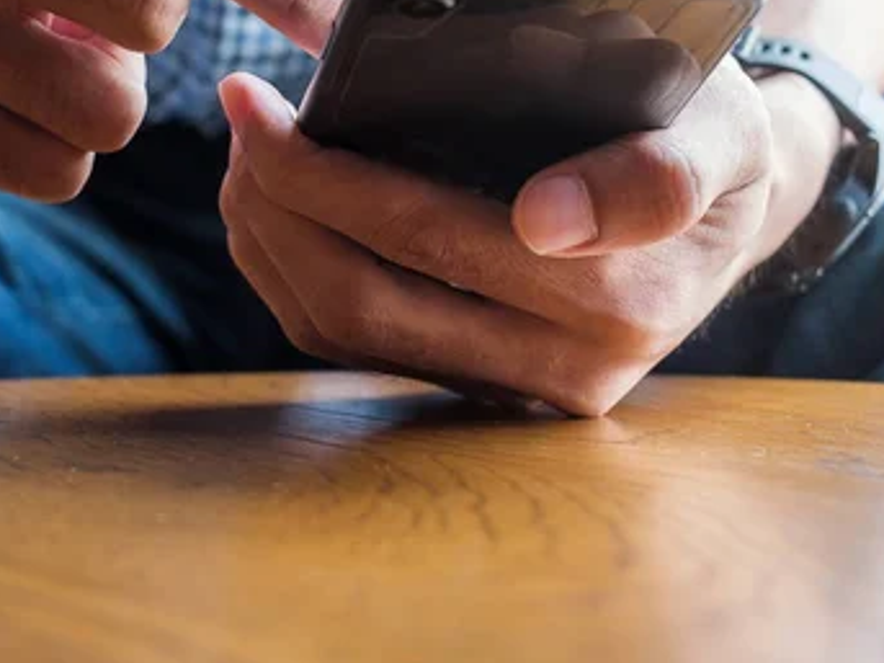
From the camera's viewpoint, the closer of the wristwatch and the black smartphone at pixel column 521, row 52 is the black smartphone.
